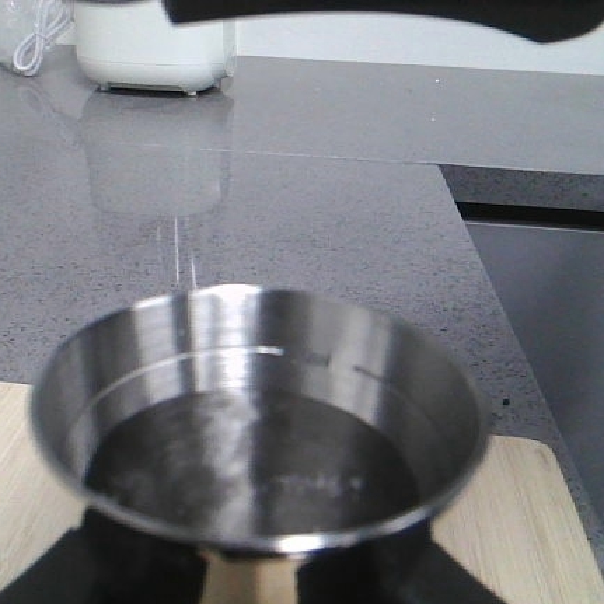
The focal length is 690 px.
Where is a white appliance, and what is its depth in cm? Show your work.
Location: (131, 48)
Opposite edges: (78, 41), (233, 51)
Size in pixels = √((233 − 78)² + (51 − 41)²) = 155 px
Actual size ≈ 20.6 cm
Distance = focal length × actual size ÷ size in pixels = 690 × 20.6 ÷ 155 = 91.7 cm
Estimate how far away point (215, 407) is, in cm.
13.8
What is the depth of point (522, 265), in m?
0.78
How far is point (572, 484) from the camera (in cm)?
30.4
